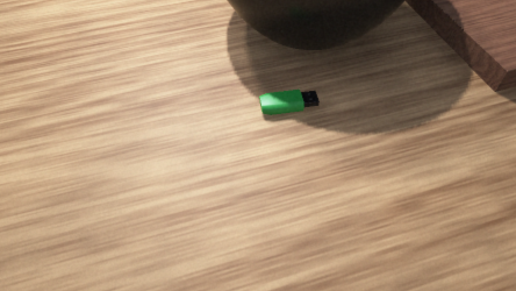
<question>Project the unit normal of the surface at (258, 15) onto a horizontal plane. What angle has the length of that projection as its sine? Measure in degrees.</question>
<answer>70°.</answer>
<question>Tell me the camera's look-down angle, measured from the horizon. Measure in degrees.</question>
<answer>53°.</answer>
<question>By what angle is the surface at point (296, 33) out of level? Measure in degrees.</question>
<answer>64°.</answer>
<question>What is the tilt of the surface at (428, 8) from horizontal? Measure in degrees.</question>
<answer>90°.</answer>
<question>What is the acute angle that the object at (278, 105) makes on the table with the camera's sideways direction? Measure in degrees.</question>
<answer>9°.</answer>
